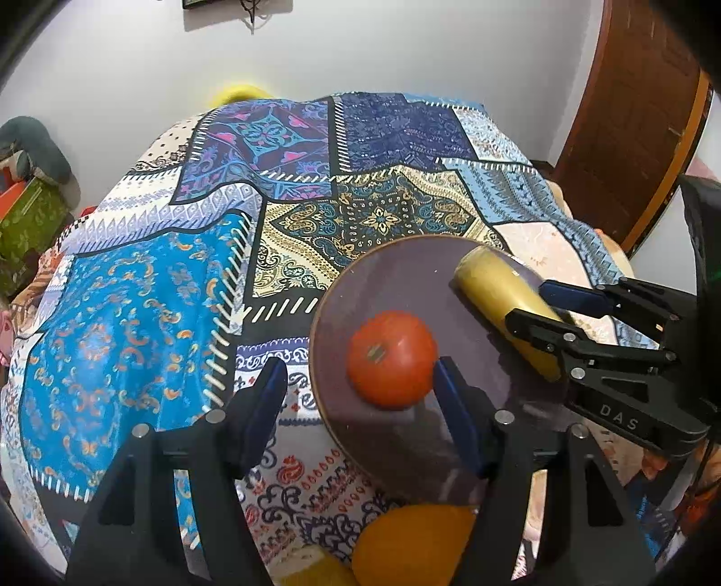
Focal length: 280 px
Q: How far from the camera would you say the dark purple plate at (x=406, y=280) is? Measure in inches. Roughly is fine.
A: approximately 8 inches
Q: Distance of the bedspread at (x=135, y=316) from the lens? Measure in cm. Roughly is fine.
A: approximately 15 centimetres
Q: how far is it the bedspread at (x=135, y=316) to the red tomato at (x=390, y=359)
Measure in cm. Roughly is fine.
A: approximately 18 centimetres
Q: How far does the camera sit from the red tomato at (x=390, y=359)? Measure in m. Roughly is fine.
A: approximately 0.12 metres
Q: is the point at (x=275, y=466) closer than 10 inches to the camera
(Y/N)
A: Y
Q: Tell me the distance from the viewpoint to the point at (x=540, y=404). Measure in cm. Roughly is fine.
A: approximately 15 centimetres
